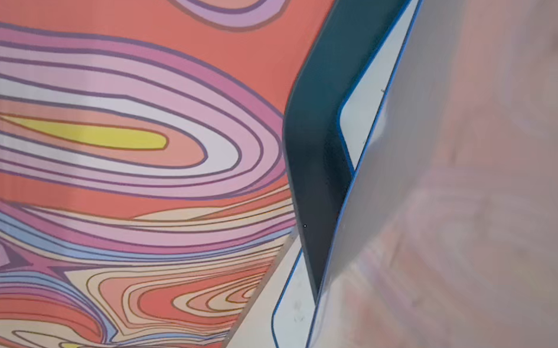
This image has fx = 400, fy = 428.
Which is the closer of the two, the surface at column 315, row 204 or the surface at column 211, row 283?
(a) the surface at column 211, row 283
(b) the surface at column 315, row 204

b

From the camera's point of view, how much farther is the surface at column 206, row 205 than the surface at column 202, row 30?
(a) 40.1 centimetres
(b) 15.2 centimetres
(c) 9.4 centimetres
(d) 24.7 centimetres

b

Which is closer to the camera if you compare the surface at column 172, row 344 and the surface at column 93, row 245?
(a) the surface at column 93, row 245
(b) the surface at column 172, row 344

a

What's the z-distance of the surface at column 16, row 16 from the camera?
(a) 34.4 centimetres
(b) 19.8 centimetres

a

